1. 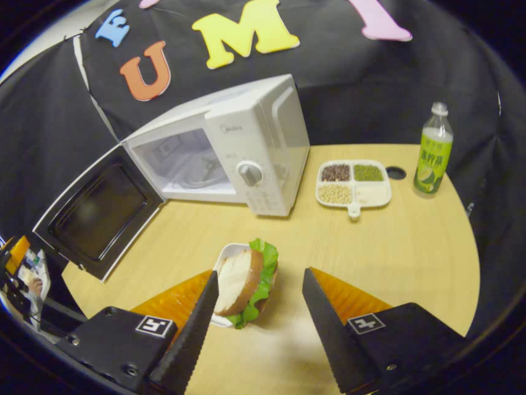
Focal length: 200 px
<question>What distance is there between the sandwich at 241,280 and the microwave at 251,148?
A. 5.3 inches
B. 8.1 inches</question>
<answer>B. 8.1 inches</answer>
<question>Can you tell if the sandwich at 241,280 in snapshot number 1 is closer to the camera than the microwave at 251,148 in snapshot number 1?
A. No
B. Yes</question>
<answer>B. Yes</answer>
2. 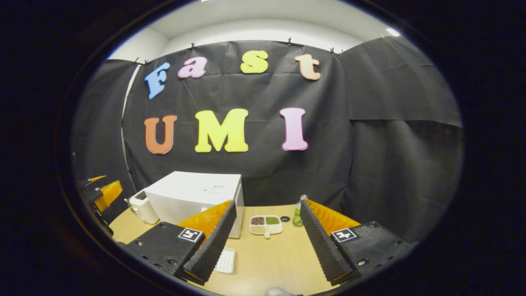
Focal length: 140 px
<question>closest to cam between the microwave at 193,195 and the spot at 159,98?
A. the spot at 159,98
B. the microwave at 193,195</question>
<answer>B. the microwave at 193,195</answer>
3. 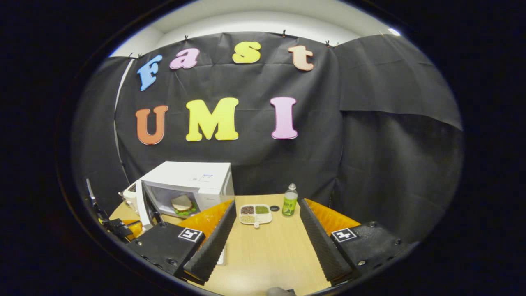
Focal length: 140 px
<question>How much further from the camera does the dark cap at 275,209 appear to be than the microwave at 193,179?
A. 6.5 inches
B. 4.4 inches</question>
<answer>A. 6.5 inches</answer>
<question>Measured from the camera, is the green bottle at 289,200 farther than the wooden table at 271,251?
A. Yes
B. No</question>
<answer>A. Yes</answer>
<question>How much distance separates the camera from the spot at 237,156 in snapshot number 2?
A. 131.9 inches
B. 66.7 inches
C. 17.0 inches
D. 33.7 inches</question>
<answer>D. 33.7 inches</answer>
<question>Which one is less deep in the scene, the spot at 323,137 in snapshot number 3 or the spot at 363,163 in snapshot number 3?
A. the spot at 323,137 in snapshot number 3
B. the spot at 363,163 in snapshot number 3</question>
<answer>B. the spot at 363,163 in snapshot number 3</answer>
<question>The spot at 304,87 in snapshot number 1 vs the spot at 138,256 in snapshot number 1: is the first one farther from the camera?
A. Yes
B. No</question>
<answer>A. Yes</answer>
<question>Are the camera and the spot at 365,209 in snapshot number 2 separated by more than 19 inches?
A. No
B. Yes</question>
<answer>B. Yes</answer>
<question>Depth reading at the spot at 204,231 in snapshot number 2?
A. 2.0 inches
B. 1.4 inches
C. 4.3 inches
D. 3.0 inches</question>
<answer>D. 3.0 inches</answer>
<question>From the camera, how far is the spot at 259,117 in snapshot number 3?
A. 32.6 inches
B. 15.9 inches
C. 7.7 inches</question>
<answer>A. 32.6 inches</answer>
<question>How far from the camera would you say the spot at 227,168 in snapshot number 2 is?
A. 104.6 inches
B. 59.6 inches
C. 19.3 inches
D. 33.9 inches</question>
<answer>D. 33.9 inches</answer>
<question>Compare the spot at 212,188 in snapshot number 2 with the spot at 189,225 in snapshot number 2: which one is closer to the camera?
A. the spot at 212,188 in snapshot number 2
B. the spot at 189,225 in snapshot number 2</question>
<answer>B. the spot at 189,225 in snapshot number 2</answer>
